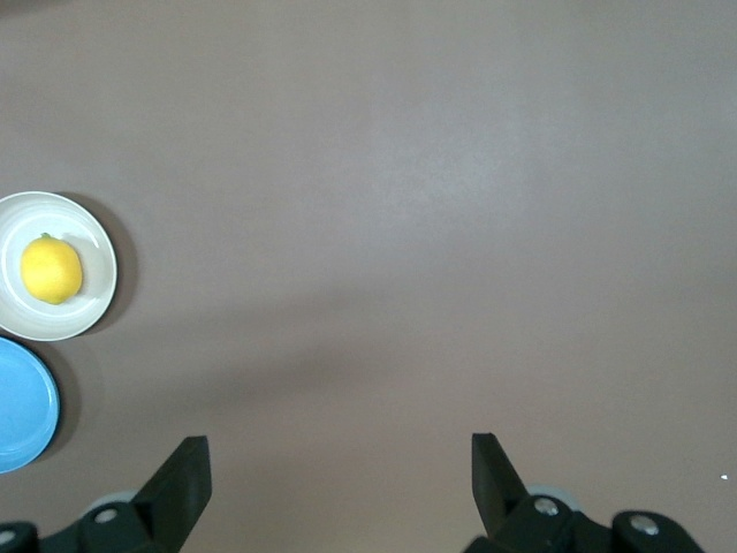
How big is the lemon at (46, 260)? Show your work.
True size ≈ 8.4 cm
Edge pixels: (36, 239), (66, 300)
Size in the image = √((66 − 36)² + (300 − 239)²) = 68 px
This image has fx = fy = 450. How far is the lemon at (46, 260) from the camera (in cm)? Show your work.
Distance from the camera = focal length × true size ÷ size in the image = 450 × 8.4 ÷ 68 = 55.6 cm
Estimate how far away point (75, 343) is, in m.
0.622
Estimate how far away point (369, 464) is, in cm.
63.7
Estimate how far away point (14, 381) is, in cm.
61.6
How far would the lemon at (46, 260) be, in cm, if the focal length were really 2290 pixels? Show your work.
Distance from the camera = focal length × true size ÷ size in the image = 2290 × 8.4 ÷ 68 = 282.9 cm
